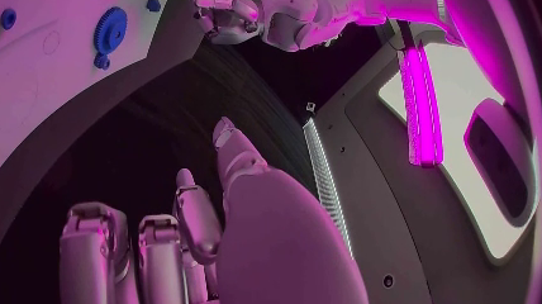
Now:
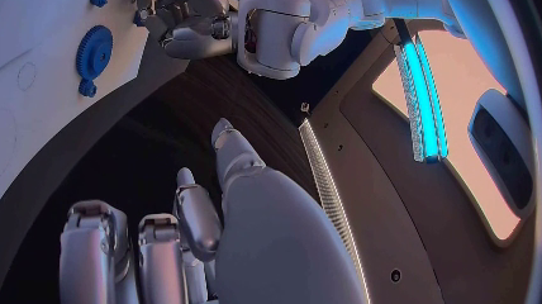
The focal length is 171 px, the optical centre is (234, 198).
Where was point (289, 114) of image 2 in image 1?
[294, 111]
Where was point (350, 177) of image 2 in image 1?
[350, 180]
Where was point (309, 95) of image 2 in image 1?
[315, 96]
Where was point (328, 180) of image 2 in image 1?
[329, 181]
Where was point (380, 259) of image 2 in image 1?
[374, 263]
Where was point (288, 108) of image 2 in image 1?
[293, 105]
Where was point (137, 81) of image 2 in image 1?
[146, 62]
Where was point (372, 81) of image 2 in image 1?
[379, 87]
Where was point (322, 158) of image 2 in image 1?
[324, 160]
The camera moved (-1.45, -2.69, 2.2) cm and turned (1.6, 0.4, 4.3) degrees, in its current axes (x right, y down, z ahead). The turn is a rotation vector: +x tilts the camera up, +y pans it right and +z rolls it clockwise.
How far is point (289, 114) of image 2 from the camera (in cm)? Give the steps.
Same point in image 1: (294, 111)
Lens distortion: too large to triangulate
Estimated depth ≈ 266.8 cm
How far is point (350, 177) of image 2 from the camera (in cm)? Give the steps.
Same point in image 1: (350, 180)
Lens distortion: too large to triangulate
Estimated depth ≈ 157.2 cm
